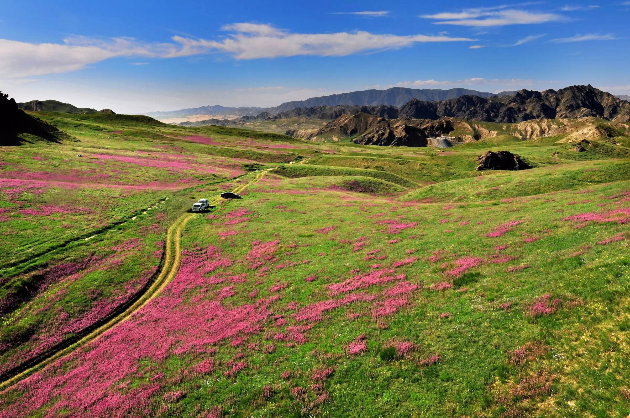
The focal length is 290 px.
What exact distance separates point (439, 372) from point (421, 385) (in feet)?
4.43

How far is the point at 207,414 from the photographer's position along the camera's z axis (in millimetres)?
15438

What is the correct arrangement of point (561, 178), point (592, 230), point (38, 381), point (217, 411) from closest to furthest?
1. point (217, 411)
2. point (38, 381)
3. point (592, 230)
4. point (561, 178)

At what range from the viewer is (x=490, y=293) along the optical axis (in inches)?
826

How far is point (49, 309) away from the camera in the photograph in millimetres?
27578

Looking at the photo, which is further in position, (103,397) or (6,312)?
(6,312)

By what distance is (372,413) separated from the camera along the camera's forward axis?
46.5ft

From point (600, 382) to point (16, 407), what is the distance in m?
32.2

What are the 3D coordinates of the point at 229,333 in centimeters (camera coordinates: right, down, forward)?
(-689, 1002, 2297)

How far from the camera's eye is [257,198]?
68.1 meters

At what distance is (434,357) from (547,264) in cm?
1326

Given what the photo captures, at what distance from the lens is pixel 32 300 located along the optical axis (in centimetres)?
2842

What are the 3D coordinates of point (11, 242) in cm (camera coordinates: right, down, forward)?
(-3821, 425, 3588)

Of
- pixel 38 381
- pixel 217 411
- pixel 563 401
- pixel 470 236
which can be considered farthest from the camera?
pixel 470 236

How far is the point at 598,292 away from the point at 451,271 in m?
10.1

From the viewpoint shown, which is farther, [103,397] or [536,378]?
[103,397]

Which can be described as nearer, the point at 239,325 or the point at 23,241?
the point at 239,325

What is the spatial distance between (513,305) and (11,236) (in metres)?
56.1

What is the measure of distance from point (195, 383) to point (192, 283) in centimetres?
1618

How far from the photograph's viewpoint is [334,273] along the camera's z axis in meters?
30.3

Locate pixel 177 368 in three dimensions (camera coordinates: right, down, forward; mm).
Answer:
(-9521, 11025, 19672)

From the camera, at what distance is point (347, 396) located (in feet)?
50.6

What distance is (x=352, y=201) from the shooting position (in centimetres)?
6431
